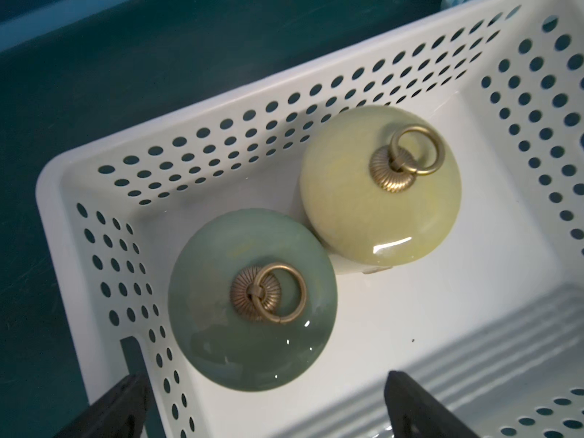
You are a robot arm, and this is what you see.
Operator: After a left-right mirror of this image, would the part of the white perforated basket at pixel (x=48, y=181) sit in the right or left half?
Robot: right
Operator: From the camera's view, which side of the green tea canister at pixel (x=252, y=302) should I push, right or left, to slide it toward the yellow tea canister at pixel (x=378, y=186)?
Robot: left
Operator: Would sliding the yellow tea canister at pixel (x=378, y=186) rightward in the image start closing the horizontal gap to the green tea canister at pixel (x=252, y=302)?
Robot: no
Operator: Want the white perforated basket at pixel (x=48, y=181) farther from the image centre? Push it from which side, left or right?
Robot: right
